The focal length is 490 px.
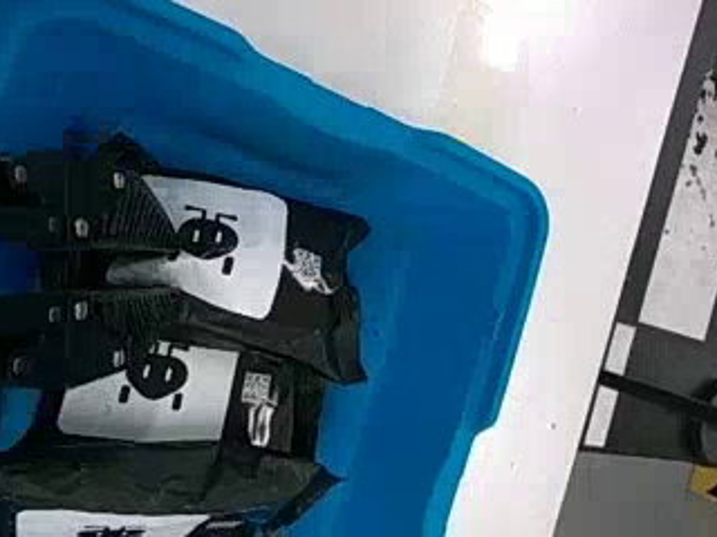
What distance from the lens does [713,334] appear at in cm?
187.0

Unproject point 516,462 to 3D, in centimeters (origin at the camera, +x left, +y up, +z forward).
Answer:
(-11.4, -14.1, 35.9)

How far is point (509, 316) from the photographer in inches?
9.37

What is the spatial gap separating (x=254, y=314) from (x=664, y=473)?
2.128 meters

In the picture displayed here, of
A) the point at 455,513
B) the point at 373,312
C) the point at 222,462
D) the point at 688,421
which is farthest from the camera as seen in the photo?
the point at 688,421

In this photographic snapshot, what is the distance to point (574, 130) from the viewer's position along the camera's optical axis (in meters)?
0.346

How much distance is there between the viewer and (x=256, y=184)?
24.3 centimetres

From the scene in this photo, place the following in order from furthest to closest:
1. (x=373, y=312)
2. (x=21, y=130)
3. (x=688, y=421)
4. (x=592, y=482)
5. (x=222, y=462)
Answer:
1. (x=688, y=421)
2. (x=592, y=482)
3. (x=373, y=312)
4. (x=222, y=462)
5. (x=21, y=130)

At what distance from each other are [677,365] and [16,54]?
2.103 m

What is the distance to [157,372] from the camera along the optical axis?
20.4 centimetres

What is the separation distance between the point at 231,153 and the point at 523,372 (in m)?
0.249

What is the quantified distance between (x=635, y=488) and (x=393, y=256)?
1923 millimetres

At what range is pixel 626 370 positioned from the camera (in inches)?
65.34

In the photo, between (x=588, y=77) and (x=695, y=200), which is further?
(x=695, y=200)

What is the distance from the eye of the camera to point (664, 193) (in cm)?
164.4

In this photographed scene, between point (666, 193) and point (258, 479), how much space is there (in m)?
1.829

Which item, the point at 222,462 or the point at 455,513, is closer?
the point at 222,462

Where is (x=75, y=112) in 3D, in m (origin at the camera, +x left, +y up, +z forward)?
(0.118, 0.065, 0.195)

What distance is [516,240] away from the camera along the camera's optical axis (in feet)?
0.784

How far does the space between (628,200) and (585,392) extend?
0.151 m

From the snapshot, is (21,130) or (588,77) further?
(588,77)

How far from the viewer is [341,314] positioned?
230 mm

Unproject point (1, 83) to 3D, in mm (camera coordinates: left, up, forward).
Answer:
(109, 57, 141)
